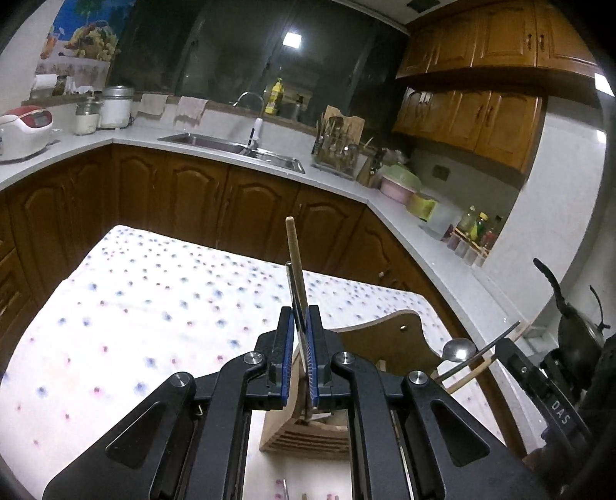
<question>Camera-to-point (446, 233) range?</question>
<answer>about 98.4 centimetres</answer>
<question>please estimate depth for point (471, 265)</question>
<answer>about 82.2 centimetres</answer>
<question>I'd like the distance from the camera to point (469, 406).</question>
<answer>about 27.9 centimetres</answer>
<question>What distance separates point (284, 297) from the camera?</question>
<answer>about 41.8 centimetres</answer>
